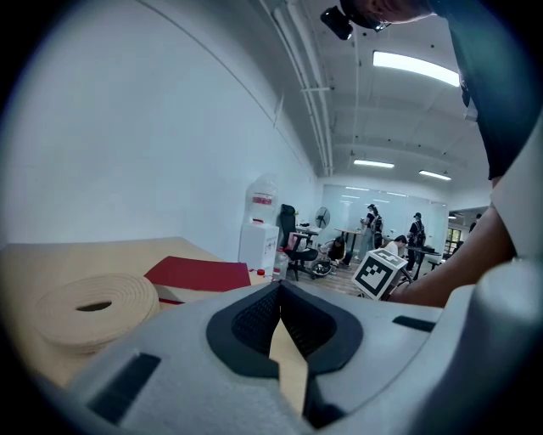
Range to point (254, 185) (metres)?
1.270 metres
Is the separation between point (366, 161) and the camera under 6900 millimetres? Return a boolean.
True
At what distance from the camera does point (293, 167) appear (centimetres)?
231.4 centimetres
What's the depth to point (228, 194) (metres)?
1.063 metres
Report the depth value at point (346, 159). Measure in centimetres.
402.7 centimetres
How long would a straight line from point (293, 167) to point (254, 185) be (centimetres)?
132.9 centimetres
